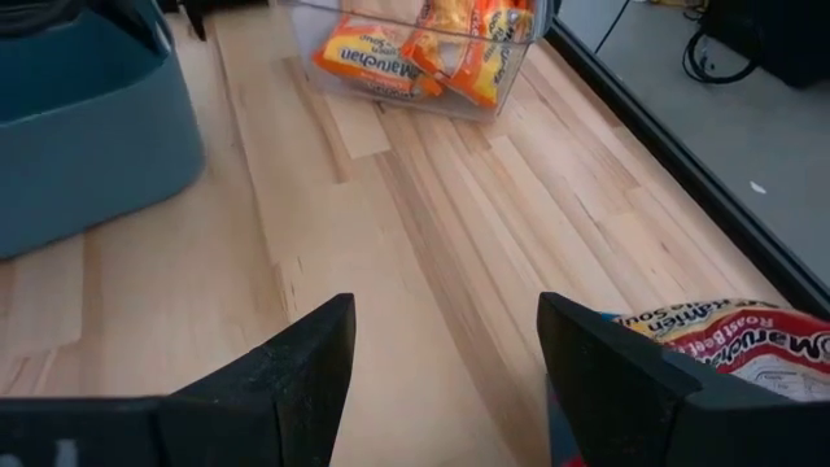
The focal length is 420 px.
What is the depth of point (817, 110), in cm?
190.0
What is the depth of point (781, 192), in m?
1.608
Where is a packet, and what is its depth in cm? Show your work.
Pixel: (358, 56)
Edges: (331, 35), (438, 83)
Size in pixels = √((438 − 331)² + (83 − 35)²) = 117 px
Real size ≈ 11.7 cm
Distance = focal length × real size ÷ size in pixels = 420 × 11.7 ÷ 117 = 42.0 cm
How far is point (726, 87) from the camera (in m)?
1.953
